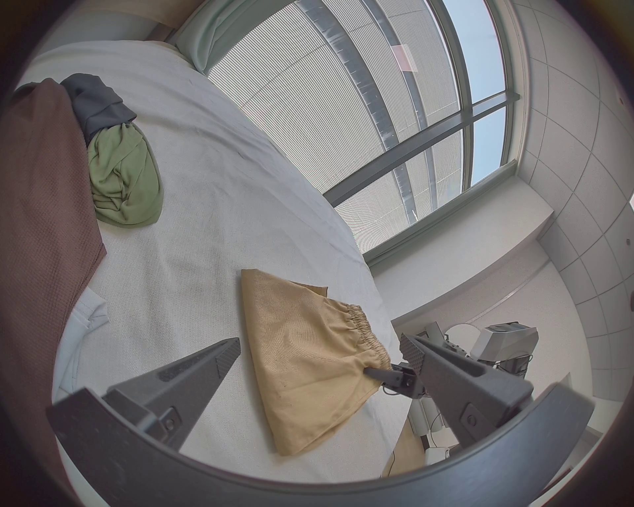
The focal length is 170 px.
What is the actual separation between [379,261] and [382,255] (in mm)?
84

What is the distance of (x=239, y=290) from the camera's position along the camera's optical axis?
0.736 ft

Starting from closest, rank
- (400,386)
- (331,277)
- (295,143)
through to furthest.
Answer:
(400,386)
(331,277)
(295,143)

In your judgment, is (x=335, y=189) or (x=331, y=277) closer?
(x=331, y=277)

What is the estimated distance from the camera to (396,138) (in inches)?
47.02

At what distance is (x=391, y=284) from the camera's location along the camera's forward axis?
1.96m

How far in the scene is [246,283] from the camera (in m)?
0.22

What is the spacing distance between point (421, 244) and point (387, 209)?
68.5 centimetres

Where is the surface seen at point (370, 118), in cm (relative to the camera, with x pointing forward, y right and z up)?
(102.6, 39.5, 100.2)

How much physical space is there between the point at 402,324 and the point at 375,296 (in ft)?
4.37

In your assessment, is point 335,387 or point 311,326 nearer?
point 335,387

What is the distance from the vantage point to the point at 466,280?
60.17 inches

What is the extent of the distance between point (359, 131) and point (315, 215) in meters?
0.87

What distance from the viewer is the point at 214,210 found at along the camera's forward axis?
25.2cm

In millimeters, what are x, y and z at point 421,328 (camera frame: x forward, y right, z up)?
(2067, 1481, -1051)

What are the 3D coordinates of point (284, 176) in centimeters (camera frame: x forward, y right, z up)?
(69.9, -14.1, 33.7)

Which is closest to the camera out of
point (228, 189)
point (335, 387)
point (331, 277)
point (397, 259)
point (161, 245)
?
point (161, 245)

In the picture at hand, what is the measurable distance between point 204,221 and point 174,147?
0.16m

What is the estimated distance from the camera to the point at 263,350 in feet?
0.58

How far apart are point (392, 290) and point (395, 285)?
2.81 inches

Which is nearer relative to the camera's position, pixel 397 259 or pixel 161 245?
pixel 161 245

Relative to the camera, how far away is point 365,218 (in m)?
1.72

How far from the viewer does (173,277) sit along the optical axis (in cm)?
15.3
